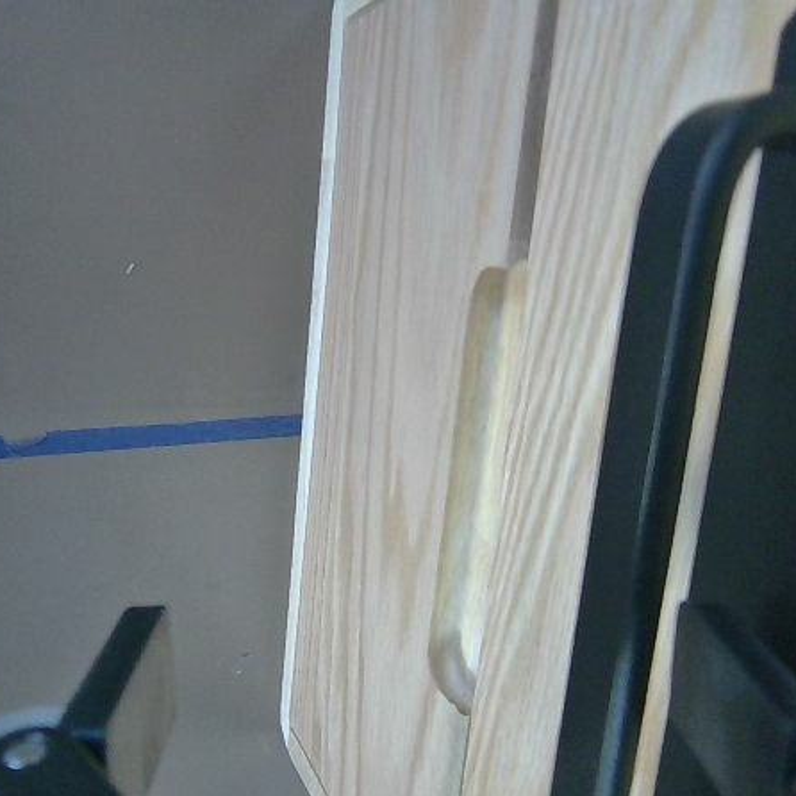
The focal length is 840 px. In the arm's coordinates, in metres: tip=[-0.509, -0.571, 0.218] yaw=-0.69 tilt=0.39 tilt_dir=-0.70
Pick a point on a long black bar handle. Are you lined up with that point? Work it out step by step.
Long black bar handle: pixel (696, 168)
Going straight down, the gripper lands at: (204, 419)
Gap right in the picture ≈ 0.026 m
Gap up in the picture ≈ 0.081 m
Picture right, in the arm's axes = (cos(yaw), sin(yaw)) = (cos(-0.69), sin(-0.69)) = (0.771, -0.637)
Picture up, in the arm's axes = (-sin(yaw), cos(yaw)) = (0.637, 0.771)
Move = gap right · picture right + gap up · picture up = 0.026 · (0.771, -0.637) + 0.081 · (0.637, 0.771) = (0.072, 0.046) m
Goal = tip + move = (-0.509, -0.571) + (0.072, 0.046) = (-0.437, -0.525) m
Length of the move = √(0.072² + 0.046²) = 0.085 m
Lined up (within 0.02 m)? 0.085 ≥ 0.02, so no
